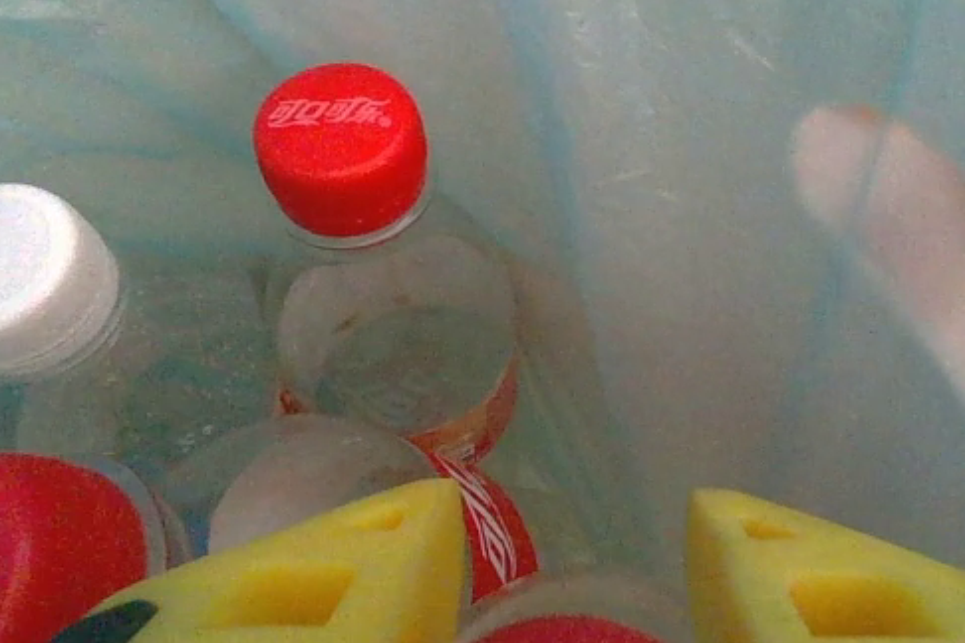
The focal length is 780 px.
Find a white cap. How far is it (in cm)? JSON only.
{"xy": [4, 276], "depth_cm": 13.2}
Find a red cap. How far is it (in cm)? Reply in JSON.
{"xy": [340, 147], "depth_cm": 13.4}
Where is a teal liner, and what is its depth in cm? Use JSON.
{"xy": [759, 28], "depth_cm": 13.3}
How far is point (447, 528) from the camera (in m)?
0.081
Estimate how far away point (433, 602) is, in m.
0.064
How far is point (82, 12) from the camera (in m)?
0.141
